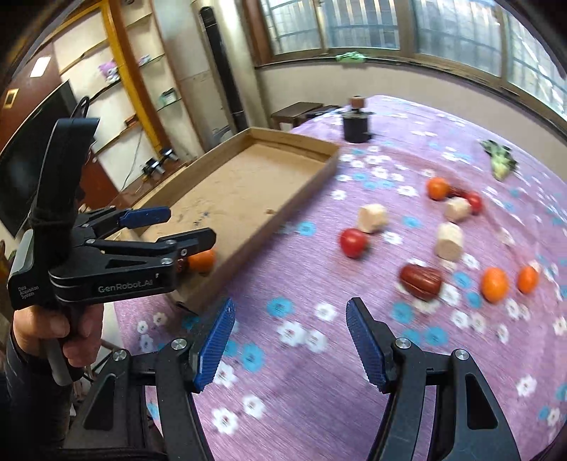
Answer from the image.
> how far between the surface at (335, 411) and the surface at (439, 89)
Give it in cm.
141.2 centimeters
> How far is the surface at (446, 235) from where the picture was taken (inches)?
7.1 inches
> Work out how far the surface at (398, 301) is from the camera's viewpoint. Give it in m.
0.180 meters
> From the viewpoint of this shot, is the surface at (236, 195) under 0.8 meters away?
yes
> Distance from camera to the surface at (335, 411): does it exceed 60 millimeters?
yes
